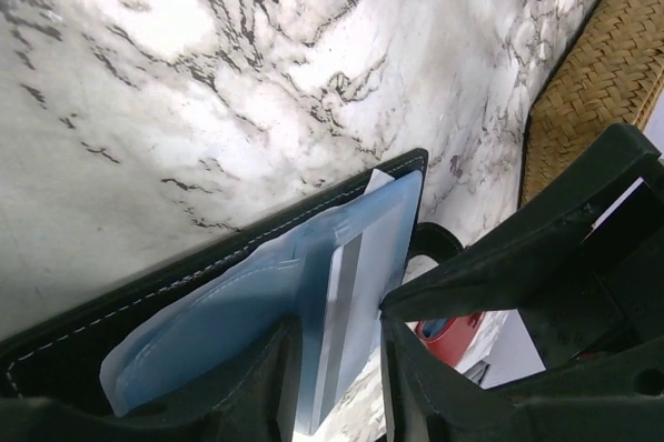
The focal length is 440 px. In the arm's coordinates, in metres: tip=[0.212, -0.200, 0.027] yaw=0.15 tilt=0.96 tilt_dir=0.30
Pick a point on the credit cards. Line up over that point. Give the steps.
Credit cards: at (358, 278)
Going straight down, the gripper lands at: (328, 320)
Offset right in the picture ≈ 0.019 m
Offset up in the picture ≈ 0.005 m
Picture right, in the arm's axes = (cos(yaw), sin(yaw)) = (cos(0.15), sin(0.15)) = (0.989, 0.149)
Picture up, in the arm's axes = (-sin(yaw), cos(yaw)) = (-0.149, 0.989)
Move = offset right × picture right + offset up × picture up = 0.019 × (0.989, 0.149) + 0.005 × (-0.149, 0.989) = (0.018, 0.008) m
New position = tip + move = (0.212, -0.200) + (0.018, 0.008) = (0.230, -0.192) m
Length of the move = √(0.018² + 0.008²) = 0.01970 m
Already lined up (within 0.02 m)? 0.01970 < 0.02, so yes
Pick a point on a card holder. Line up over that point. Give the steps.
Card holder: at (167, 291)
Going straight down, the gripper lands at: (328, 320)
Offset right in the picture ≈ -0.043 m
Offset up in the picture ≈ 0.045 m
Picture right, in the arm's axes = (cos(yaw), sin(yaw)) = (cos(0.15), sin(0.15)) = (0.989, 0.149)
Picture up, in the arm's axes = (-sin(yaw), cos(yaw)) = (-0.149, 0.989)
Move = offset right × picture right + offset up × picture up = -0.043 × (0.989, 0.149) + 0.045 × (-0.149, 0.989) = (-0.049, 0.038) m
New position = tip + move = (0.212, -0.200) + (-0.049, 0.038) = (0.163, -0.162) m
Length of the move = √((-0.049)² + 0.038²) = 0.062 m
Already lined up (within 0.02 m)? 0.062 ≥ 0.02, so no
